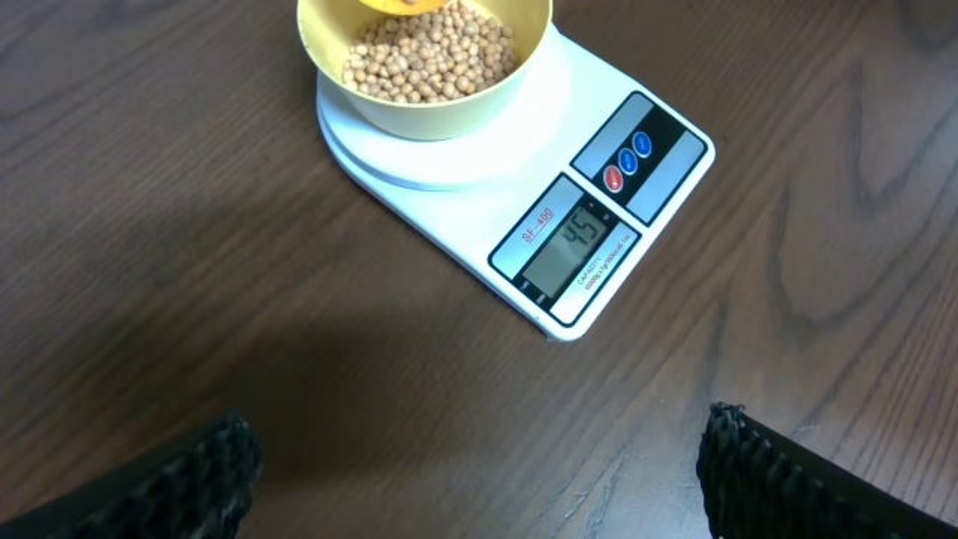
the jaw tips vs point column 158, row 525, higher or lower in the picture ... Higher.
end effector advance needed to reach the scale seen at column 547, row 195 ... 0.181 m.
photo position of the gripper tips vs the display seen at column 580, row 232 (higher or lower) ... Lower.
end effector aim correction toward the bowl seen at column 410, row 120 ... Left: 0.032 m; up: 0.036 m.
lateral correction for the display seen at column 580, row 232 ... Right.
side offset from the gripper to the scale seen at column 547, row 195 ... Right: 0.035 m.
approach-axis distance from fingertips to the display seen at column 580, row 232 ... 0.169 m.
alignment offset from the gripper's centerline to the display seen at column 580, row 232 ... Right: 0.052 m; down: 0.023 m.
